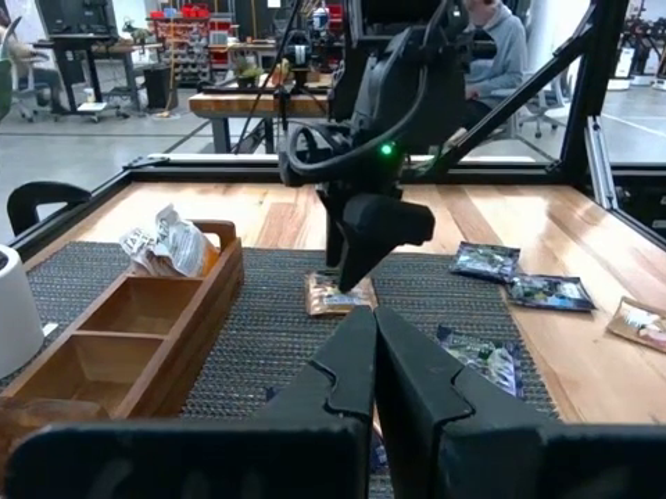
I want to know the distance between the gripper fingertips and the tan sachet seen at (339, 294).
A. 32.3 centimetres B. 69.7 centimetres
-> A
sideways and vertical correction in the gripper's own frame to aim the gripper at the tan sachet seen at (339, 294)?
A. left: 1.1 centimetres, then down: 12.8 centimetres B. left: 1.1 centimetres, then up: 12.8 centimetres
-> A
